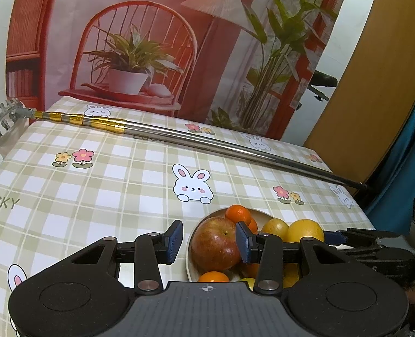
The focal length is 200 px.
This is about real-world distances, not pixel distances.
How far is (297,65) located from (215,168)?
0.630 m

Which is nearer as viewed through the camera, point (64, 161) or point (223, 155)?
point (64, 161)

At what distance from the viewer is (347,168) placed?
68.6cm

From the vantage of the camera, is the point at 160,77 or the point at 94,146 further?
the point at 160,77

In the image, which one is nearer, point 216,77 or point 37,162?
point 37,162

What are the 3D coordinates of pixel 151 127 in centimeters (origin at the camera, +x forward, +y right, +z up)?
(42.0, -11.9, 8.8)

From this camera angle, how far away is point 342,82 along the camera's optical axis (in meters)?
0.610

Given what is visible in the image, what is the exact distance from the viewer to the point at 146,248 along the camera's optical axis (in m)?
0.084

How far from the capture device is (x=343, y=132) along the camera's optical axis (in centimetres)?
66.4

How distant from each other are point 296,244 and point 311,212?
0.375m

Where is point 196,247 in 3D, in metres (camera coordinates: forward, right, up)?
(0.214, -0.012, -0.087)

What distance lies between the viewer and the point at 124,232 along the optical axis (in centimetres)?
24.0

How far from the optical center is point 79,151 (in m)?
0.323

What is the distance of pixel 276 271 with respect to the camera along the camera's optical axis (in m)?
0.066

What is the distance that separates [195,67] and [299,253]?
27.58 inches

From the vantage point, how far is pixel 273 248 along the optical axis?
0.084 metres

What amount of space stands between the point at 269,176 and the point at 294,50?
57.1 centimetres
